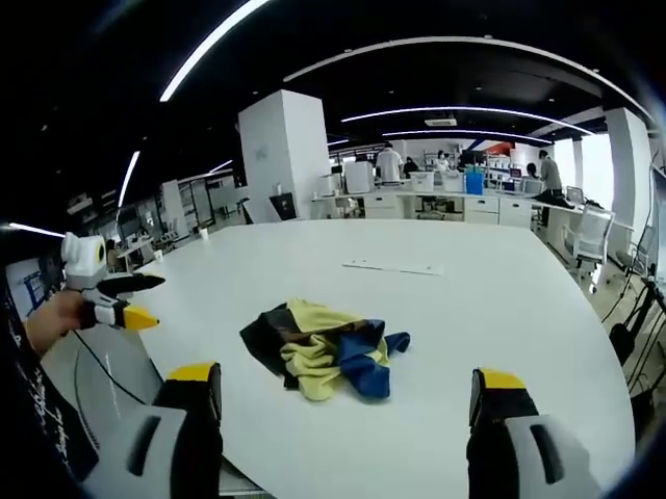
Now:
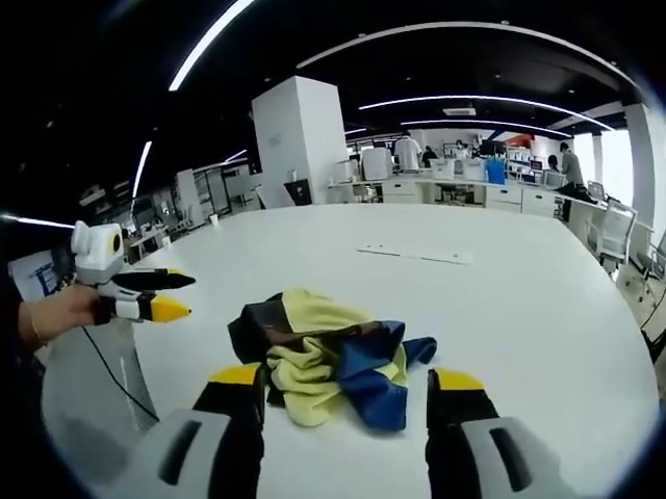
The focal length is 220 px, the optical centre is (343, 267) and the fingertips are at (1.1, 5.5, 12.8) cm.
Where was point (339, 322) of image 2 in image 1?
[335, 323]
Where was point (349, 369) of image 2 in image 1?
[346, 355]
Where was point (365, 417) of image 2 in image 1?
[360, 390]
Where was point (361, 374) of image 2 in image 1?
[355, 358]
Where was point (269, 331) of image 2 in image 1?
[283, 332]
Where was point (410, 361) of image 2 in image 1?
[390, 349]
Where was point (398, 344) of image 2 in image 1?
[381, 337]
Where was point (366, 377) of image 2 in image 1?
[358, 360]
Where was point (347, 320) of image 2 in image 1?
[340, 321]
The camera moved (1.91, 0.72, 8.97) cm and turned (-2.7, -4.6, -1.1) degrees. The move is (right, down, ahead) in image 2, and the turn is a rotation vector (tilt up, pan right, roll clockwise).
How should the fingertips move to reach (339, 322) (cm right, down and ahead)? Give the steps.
Match in image 1: (335, 323)
Lens distortion: too large to triangulate
Estimated depth ≈ 26.1 cm
Right of the camera ≈ -0.4 cm
Down from the camera ≈ 6.8 cm
Offset = (right, down, depth) - fingertips = (-0.4, 6.8, 26.1) - (1.1, 5.5, 12.8) = (-1.5, 1.3, 13.3) cm
Between the fingers? no
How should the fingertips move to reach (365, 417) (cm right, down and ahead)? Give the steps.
Match in image 1: (360, 390)
Lens distortion: too large to triangulate
Estimated depth ≈ 17.2 cm
Right of the camera ≈ 2.1 cm
Down from the camera ≈ 14.2 cm
Offset = (right, down, depth) - fingertips = (2.1, 14.2, 17.2) - (1.1, 5.5, 12.8) = (1.0, 8.7, 4.4) cm
Between the fingers? no
